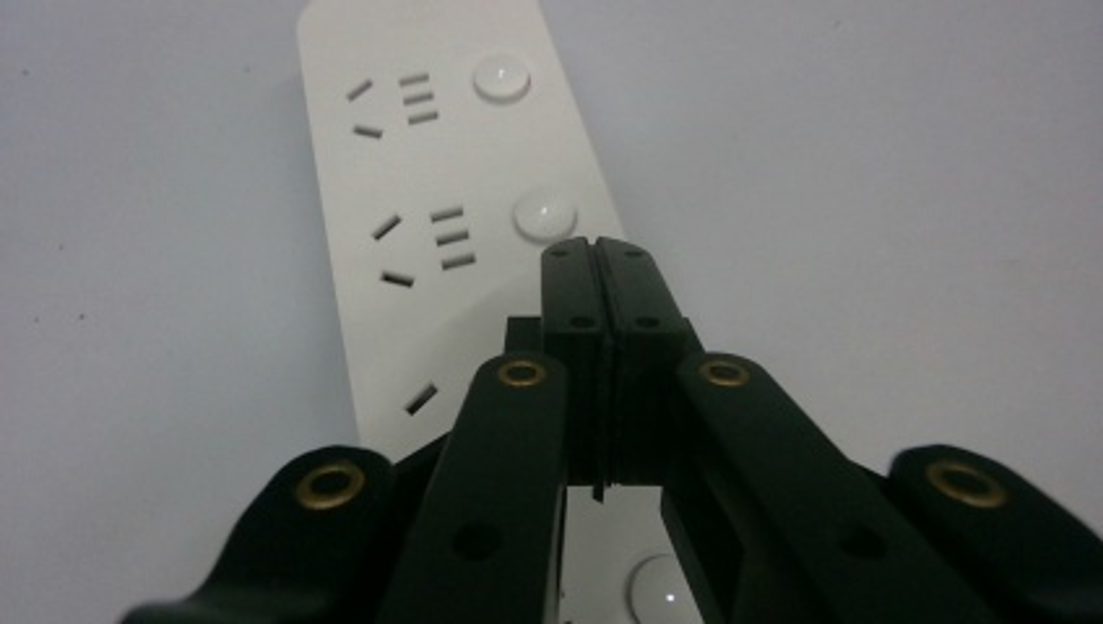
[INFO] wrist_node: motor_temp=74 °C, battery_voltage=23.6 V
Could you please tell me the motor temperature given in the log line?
74 °C
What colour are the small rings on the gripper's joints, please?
The small rings are a brassy gold colour.
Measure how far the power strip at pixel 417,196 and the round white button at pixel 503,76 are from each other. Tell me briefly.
The distance is about 40 mm.
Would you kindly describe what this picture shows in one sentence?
A dark robotic gripper is positioned above a white power strip with slotted sockets and round buttons, lying on a plain pale surface.
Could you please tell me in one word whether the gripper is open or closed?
Closed
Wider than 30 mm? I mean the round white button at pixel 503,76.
no
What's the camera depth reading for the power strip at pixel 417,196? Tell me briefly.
134 mm.
